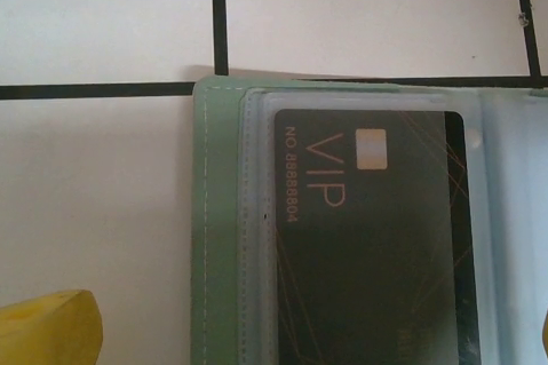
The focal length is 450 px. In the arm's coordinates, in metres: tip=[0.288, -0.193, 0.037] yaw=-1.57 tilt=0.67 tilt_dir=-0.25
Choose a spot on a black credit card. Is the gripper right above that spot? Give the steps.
Black credit card: pixel (378, 314)
Where the gripper would land: (306, 301)
Gap right in the picture ≈ 0.019 m
Gap up in the picture ≈ -0.003 m
Picture right, in the arm's axes = (cos(yaw), sin(yaw)) = (cos(-1.57), sin(-1.57)) = (0.001, -1.000)
Picture up, in the arm's axes = (-sin(yaw), cos(yaw)) = (1.000, 0.001)
Move = gap right · picture right + gap up · picture up = 0.019 · (0.001, -1.000) + (-0.003) · (1.000, 0.001) = (-0.003, -0.019) m
Target = tip + move = (0.288, -0.193) + (-0.003, -0.019) = (0.285, -0.212) m
Distance to move = √((-0.003)² + (-0.019)²) = 0.019 m
Lined up (within 0.02 m)? 0.019 < 0.02, so yes
